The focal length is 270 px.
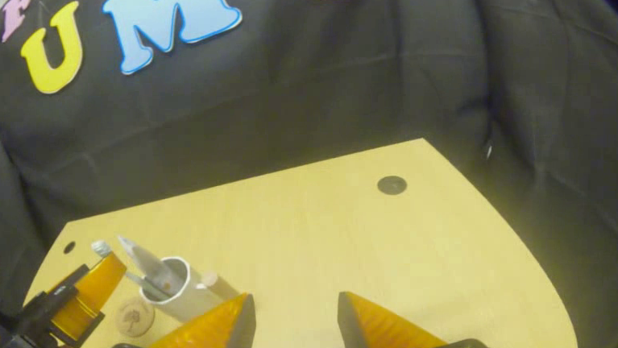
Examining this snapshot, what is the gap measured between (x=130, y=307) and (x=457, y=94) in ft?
2.842

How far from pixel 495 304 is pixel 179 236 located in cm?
53.9

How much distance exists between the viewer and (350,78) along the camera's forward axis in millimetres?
568

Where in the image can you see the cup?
(175, 286)

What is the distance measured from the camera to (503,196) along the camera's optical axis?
0.603 metres

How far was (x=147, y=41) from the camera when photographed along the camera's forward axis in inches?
18.85

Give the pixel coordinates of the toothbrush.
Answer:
[102,248]

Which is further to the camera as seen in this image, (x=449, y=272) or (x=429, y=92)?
(x=429, y=92)

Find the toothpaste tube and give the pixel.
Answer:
(143,262)

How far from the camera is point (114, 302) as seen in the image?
0.310 meters

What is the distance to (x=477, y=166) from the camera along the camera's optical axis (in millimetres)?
691

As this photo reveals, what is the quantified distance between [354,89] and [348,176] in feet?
0.763

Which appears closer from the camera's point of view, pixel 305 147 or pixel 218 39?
pixel 218 39

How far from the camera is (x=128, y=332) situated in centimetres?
25.8

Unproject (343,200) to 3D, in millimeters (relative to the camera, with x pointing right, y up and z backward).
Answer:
(63, -53, -471)

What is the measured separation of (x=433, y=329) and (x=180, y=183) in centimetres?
70.1

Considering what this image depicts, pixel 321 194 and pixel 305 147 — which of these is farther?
pixel 305 147

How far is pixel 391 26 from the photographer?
0.500 meters

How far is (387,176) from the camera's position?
1.695 feet

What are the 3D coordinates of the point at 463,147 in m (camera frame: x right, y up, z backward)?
(0.438, 0.099, -0.661)

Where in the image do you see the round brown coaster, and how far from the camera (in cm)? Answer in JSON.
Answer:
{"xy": [134, 316], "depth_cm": 28.5}
